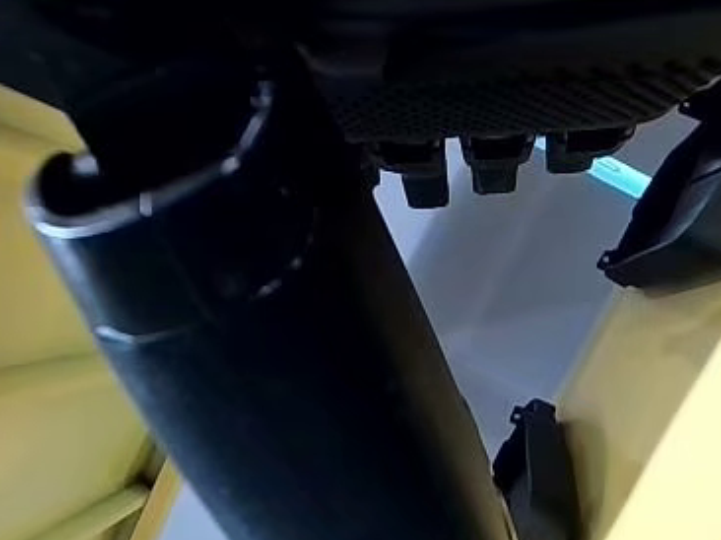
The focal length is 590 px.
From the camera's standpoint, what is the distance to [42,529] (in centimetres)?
41.1

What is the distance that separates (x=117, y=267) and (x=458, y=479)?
0.043 meters

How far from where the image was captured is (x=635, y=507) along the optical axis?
0.616 ft

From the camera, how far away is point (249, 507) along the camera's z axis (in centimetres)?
6.5

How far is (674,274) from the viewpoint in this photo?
0.245 meters

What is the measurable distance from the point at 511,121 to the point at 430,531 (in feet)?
0.164

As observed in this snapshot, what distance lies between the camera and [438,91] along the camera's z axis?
6.5 cm

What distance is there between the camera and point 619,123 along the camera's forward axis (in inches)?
2.80

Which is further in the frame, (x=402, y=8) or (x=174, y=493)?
(x=174, y=493)

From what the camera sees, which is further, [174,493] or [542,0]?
[174,493]

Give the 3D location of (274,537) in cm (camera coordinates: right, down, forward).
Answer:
(-1.0, 3.0, 6.6)

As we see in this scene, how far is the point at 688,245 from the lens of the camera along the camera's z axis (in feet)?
0.711

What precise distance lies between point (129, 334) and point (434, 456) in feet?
0.112

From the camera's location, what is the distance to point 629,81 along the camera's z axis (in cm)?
6.1

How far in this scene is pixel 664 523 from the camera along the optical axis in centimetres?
16.0

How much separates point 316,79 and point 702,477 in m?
0.158

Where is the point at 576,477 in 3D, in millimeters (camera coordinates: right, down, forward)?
(106, 102, 273)

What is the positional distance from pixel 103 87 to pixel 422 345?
0.038 m

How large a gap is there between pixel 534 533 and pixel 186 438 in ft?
0.677

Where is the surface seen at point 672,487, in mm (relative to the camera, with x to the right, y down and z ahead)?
(97, 67, 168)

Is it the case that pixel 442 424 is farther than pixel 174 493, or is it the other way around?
pixel 174 493
